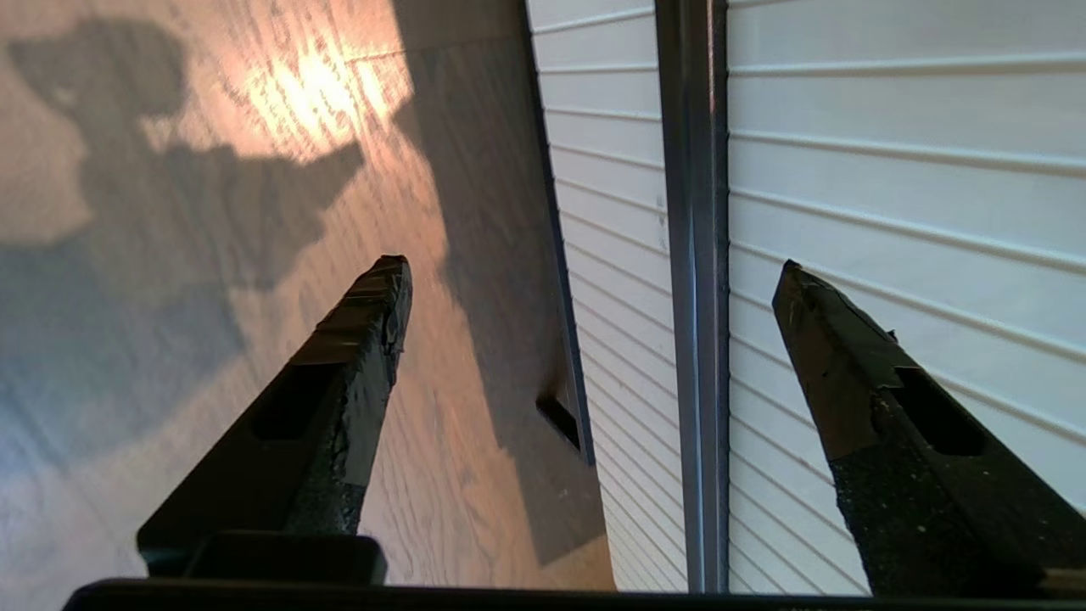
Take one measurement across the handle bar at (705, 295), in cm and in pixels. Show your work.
True size ≈ 2.2 cm
Opposite edges: (673, 296), (728, 295)
Apparent size = √((728 − 673)² + (296 − 295)²) = 55 px
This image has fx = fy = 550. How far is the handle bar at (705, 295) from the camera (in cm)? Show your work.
Distance = focal length × true size ÷ apparent size = 550 × 2.2 ÷ 55 = 22.0 cm
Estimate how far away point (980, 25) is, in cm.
11.9
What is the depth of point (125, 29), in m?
0.316
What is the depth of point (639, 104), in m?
0.234
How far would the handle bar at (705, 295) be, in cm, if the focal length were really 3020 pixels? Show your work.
Distance = focal length × true size ÷ apparent size = 3020 × 2.2 ÷ 55 = 120.8 cm
